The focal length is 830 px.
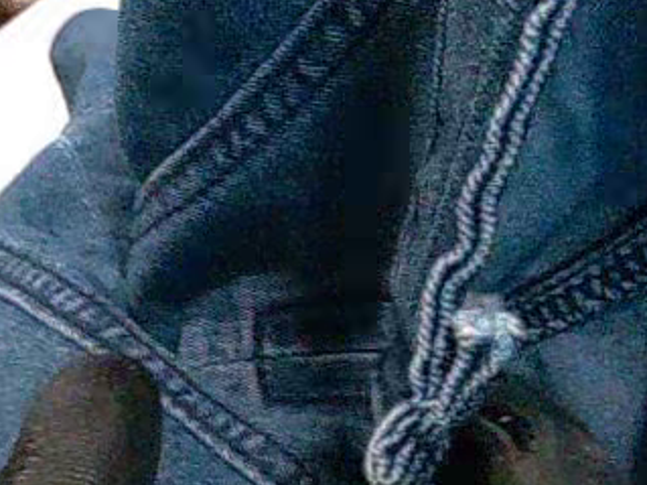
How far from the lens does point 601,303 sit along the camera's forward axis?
10.5 centimetres

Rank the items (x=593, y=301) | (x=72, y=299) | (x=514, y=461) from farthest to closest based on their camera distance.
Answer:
(x=72, y=299) > (x=593, y=301) > (x=514, y=461)

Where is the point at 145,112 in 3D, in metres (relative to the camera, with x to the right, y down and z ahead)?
(-0.028, -0.020, 0.130)

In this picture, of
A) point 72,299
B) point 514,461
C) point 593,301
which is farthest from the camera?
point 72,299

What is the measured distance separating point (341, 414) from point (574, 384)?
0.121 ft

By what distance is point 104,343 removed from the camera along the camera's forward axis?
0.146 metres

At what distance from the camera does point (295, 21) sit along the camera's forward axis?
0.112 metres

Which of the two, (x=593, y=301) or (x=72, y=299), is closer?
(x=593, y=301)

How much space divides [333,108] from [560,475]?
5.9 centimetres

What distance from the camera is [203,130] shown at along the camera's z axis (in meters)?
0.126

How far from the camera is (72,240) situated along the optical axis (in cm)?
16.7

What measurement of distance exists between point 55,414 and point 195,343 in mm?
63

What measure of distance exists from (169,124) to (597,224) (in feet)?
0.213

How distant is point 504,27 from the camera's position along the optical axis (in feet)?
0.267

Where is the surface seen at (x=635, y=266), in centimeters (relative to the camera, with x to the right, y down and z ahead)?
(3.8, 0.3, 10.5)

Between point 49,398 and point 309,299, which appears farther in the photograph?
point 309,299

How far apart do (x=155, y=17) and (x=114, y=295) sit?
5.4 cm

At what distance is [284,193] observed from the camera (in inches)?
4.90

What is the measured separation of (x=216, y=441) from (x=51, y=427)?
0.059 m

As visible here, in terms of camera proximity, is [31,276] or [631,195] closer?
[631,195]

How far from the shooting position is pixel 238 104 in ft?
0.396

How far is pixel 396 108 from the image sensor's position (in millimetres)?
105

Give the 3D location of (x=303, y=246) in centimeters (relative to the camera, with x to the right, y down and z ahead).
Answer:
(-0.3, 0.1, 12.9)
